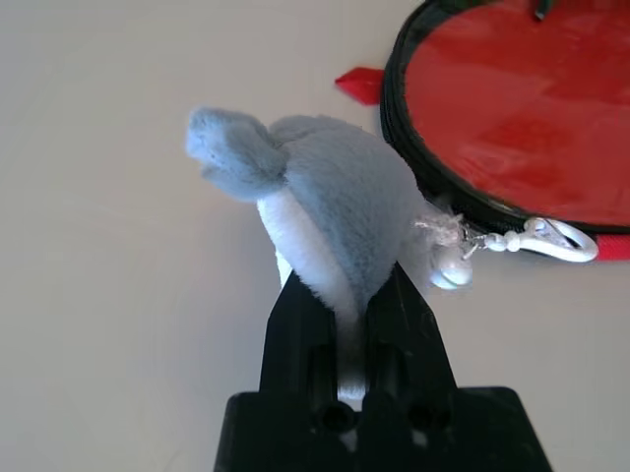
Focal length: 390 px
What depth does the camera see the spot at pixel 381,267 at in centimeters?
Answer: approx. 9.5 cm
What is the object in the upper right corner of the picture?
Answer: It is a round, shiny red pouch with a black zippered edge.
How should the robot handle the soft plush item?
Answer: Grip it gently, without crushing it
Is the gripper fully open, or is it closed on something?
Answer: Closed on something
